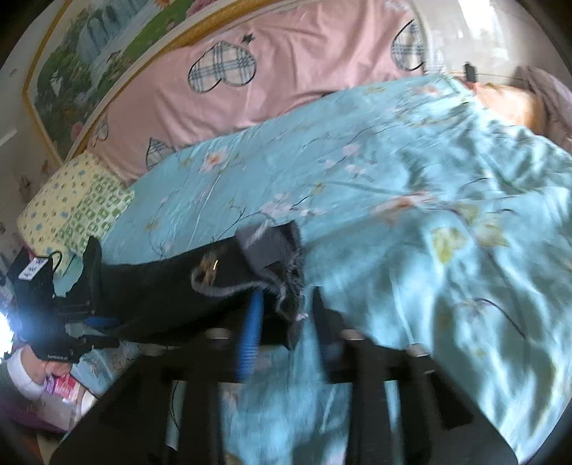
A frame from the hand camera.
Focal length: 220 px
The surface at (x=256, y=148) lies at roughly 45.2 cm from the camera.
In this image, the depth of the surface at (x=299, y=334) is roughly 13.1 cm.
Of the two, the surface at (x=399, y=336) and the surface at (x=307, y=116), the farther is the surface at (x=307, y=116).
